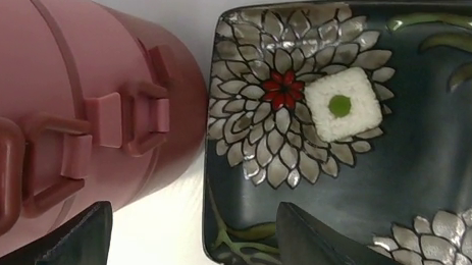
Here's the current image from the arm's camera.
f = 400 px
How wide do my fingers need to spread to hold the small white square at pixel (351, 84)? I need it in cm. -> ~4.0 centimetres
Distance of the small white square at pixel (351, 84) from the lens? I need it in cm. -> ~24.7 centimetres
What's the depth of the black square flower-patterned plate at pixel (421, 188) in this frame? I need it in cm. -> ~25.7 centimetres
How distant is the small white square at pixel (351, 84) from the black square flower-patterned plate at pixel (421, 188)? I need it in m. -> ~0.083 metres
